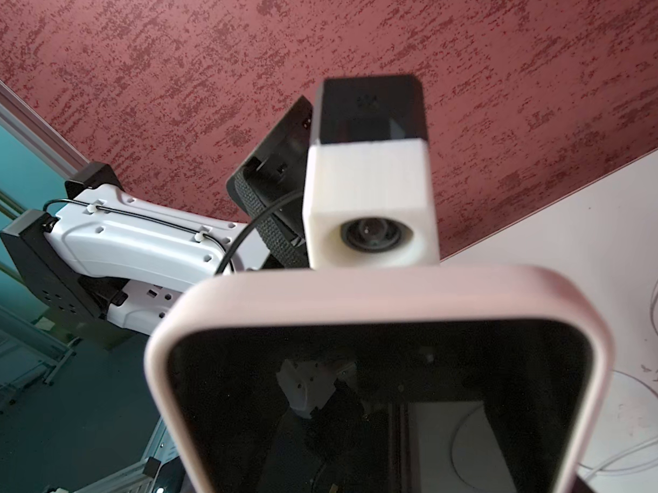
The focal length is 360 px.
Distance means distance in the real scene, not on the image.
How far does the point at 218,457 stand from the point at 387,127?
7.6cm

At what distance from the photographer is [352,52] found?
1.755 ft

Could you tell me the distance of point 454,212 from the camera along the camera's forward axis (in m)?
0.66

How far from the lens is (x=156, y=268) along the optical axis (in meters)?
0.30

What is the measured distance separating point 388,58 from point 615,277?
41.4cm

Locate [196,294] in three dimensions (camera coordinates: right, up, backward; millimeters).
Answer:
(-20, -7, -60)

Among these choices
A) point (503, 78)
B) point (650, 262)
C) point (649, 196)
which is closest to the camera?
point (650, 262)

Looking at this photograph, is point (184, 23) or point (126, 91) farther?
point (126, 91)

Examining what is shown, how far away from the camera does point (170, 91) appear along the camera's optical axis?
1.960 feet

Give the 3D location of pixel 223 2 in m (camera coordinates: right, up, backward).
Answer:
(-0.134, 0.302, -0.525)

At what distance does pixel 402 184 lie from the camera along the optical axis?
81mm

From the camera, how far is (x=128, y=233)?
29.9cm

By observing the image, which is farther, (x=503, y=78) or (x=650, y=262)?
(x=503, y=78)

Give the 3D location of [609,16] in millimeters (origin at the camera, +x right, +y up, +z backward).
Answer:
(394, 300, -468)

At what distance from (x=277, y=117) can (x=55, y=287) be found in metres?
0.37

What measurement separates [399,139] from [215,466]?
2.99 inches

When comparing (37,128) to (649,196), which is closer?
(649,196)

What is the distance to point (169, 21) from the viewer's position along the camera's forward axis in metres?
0.55

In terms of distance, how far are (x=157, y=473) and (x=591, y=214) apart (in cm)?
86.9

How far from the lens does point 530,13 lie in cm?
47.9

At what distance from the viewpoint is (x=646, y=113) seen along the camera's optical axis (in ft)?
1.72

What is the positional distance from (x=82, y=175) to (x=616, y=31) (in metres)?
0.67

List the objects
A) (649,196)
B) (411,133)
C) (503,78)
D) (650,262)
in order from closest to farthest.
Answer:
(411,133)
(650,262)
(649,196)
(503,78)
